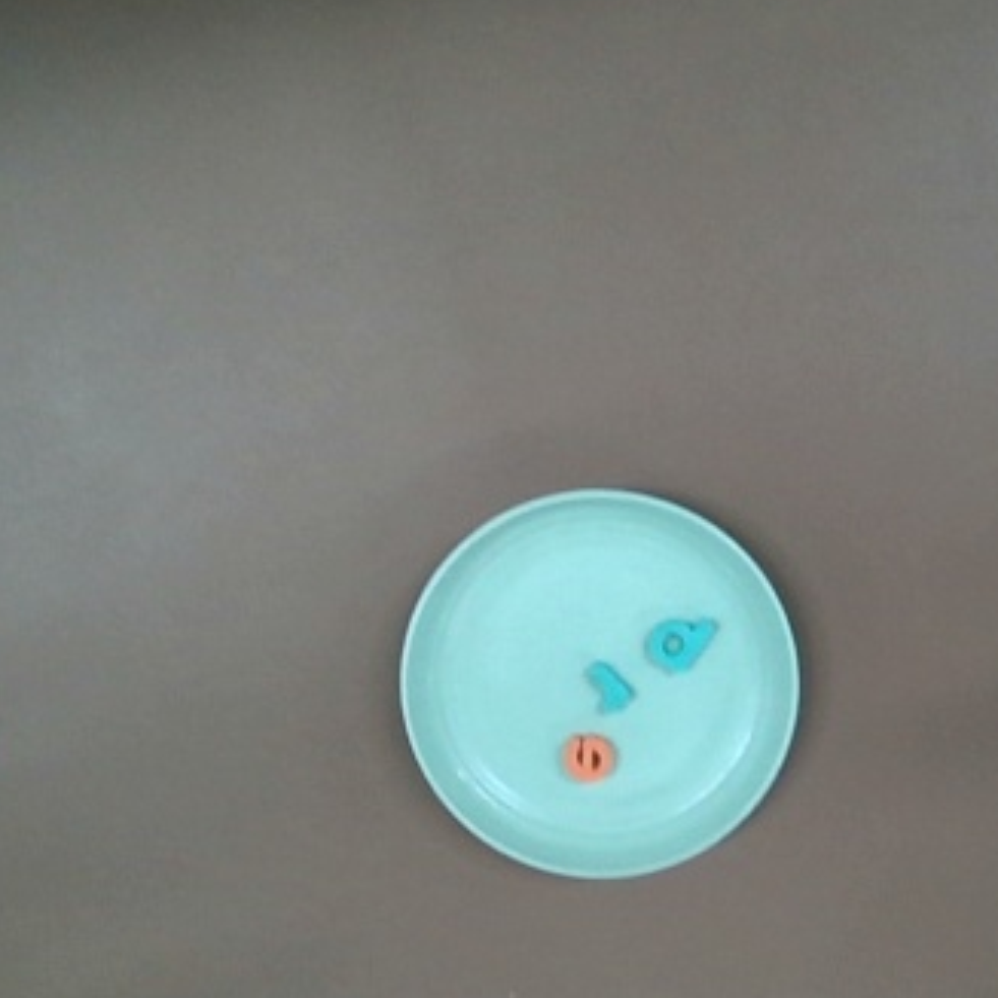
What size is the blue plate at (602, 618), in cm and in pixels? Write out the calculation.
True size ~ 19.9 cm
Edge pixels: (401, 685), (798, 685)
Size in the image = 798 - 401 = 397 px
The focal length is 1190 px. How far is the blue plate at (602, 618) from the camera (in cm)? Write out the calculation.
Distance from the camera = focal length * true size / size in the image = 1190 * 19.9 / 397 = 59.6 cm
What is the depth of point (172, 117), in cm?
56.2
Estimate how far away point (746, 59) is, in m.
0.556
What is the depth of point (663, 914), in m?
0.640
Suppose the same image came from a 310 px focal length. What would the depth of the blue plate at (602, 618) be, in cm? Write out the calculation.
Distance from the camera = focal length * true size / size in the image = 310 * 19.9 / 397 = 15.5 cm
